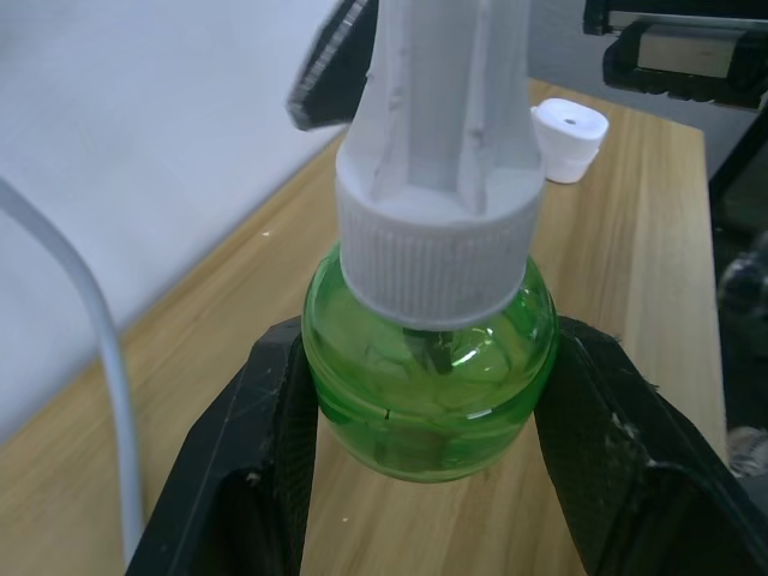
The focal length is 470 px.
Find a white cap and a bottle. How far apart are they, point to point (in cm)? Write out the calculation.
White cap: at (441, 173), depth: about 5.5 cm
Bottle: at (430, 318), depth: about 6.1 cm
Gap in the image plane: about 1.7 cm
Depth gap = 6.1 - 5.5 = 0.6 cm
Total distance = sqrt(gap in the image plane^2 + depth gap^2) = sqrt(1.7^2 + 0.6^2) = 1.8 cm
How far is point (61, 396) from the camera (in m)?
0.188
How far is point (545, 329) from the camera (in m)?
0.075
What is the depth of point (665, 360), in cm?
24.0
